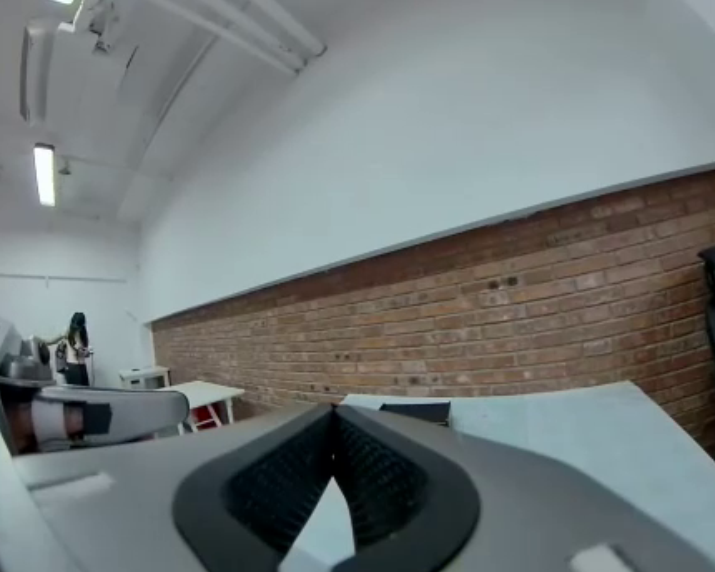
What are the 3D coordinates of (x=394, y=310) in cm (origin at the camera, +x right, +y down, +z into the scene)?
(16.7, 10.7, 111.2)

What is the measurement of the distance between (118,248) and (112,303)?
895 mm

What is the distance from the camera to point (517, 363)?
2.762 ft

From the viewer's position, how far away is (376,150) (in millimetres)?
1012

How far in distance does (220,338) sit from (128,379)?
1923mm

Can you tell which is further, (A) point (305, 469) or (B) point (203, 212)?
(B) point (203, 212)

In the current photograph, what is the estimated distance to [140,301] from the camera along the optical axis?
310.0 centimetres

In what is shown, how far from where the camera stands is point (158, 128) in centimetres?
177.6

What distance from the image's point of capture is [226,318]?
1.871 m

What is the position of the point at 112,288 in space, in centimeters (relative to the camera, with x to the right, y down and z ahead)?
(-365.2, 5.4, 277.8)

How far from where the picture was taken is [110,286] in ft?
9.056

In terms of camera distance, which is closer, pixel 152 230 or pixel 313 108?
pixel 313 108

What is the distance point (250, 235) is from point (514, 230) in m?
1.422

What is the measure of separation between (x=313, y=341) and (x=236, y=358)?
84.9cm

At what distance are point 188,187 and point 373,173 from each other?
2.165 meters

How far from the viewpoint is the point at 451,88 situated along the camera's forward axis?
2.721 ft

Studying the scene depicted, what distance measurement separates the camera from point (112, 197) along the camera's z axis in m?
2.522

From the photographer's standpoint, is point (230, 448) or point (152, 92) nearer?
point (230, 448)

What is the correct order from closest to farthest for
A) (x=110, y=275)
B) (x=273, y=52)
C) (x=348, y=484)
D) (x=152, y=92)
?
(x=348, y=484) → (x=273, y=52) → (x=152, y=92) → (x=110, y=275)

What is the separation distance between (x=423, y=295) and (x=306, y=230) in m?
0.643

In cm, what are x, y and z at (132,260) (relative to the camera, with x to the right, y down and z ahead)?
(-358.3, -40.3, 311.2)

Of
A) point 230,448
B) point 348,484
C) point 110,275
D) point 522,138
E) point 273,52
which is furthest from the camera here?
point 110,275

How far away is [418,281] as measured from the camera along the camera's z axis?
3.474ft
